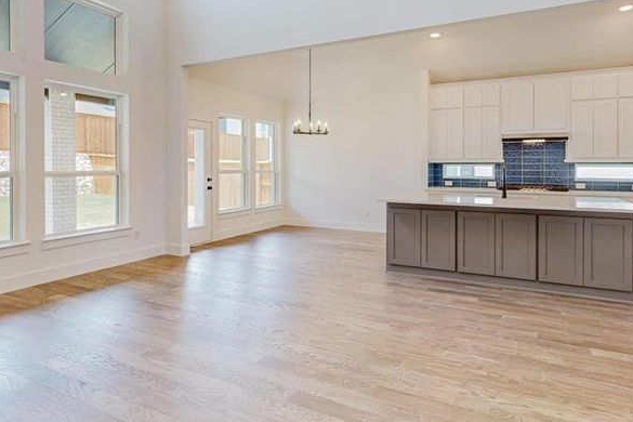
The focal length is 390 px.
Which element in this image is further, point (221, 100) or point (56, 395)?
point (221, 100)

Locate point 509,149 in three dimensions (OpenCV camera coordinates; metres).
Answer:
(3.25, -1.04, 6.31)

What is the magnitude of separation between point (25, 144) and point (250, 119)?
3.98 m

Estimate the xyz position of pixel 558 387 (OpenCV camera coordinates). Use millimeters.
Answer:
(1423, 1021, 2324)

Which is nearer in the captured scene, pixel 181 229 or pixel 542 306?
pixel 542 306

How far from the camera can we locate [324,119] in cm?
813

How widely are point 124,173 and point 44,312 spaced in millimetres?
2184

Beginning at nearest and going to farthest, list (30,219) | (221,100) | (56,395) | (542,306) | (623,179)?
(56,395) → (542,306) → (30,219) → (623,179) → (221,100)

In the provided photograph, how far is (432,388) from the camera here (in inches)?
93.0

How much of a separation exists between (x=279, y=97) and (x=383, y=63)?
256cm

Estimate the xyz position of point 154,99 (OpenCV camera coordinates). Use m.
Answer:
(-2.31, -1.63, 5.69)

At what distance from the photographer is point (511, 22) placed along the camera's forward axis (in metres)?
4.81

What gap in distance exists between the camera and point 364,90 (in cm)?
753

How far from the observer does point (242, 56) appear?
512cm

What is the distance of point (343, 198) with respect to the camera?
8126 millimetres

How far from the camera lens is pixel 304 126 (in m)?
6.75

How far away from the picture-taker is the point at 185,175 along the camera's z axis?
5900 mm

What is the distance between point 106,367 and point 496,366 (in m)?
2.51

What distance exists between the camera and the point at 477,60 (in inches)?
231

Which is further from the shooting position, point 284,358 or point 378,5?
point 378,5

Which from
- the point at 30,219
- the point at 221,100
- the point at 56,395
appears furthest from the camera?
the point at 221,100

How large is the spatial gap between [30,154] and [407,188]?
5640mm

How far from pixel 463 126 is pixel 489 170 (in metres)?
0.92
